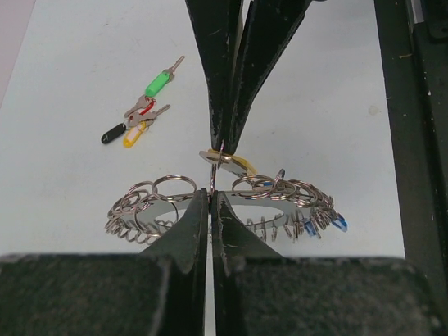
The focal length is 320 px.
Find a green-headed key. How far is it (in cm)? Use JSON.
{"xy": [166, 75], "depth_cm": 51.0}
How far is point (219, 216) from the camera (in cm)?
10.6
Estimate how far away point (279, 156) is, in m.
0.401
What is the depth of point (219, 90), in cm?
13.6
